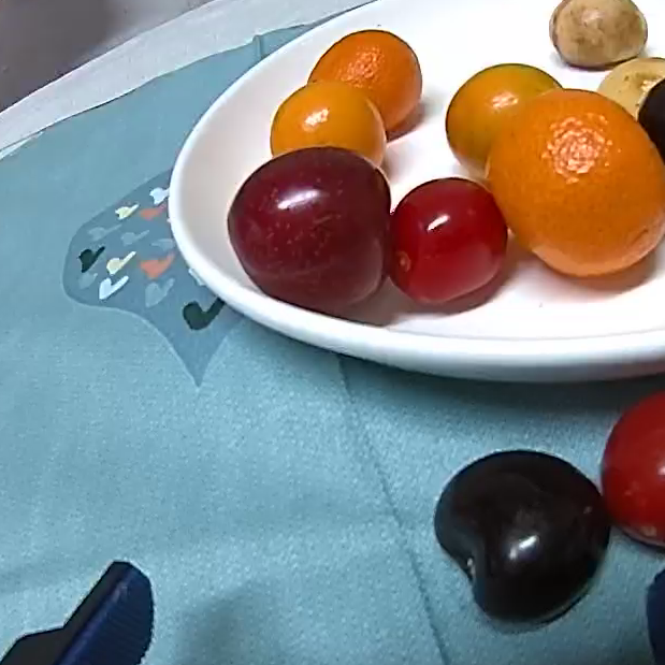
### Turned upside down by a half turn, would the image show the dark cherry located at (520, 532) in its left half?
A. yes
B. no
A. yes

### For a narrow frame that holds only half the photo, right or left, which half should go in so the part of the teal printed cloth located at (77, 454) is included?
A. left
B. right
A. left

